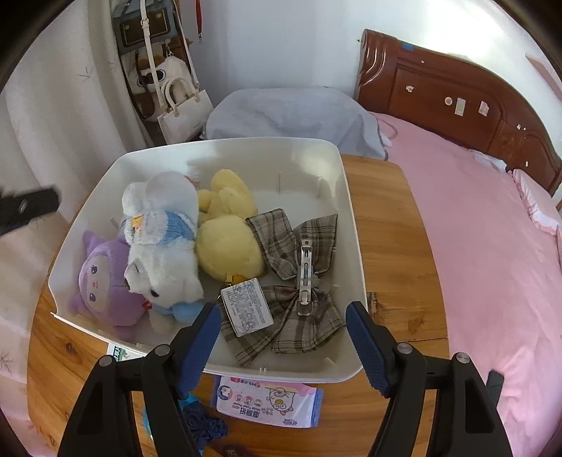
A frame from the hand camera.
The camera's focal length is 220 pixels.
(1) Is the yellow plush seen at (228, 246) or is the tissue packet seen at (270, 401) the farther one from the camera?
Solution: The yellow plush.
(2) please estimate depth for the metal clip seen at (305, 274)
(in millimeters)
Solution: 201 mm.
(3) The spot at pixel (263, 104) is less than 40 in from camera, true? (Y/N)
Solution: Y.
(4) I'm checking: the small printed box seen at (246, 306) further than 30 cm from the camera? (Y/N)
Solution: N.
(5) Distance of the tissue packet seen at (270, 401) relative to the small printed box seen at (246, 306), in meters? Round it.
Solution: 0.08 m.
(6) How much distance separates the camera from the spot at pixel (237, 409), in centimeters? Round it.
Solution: 12 cm.
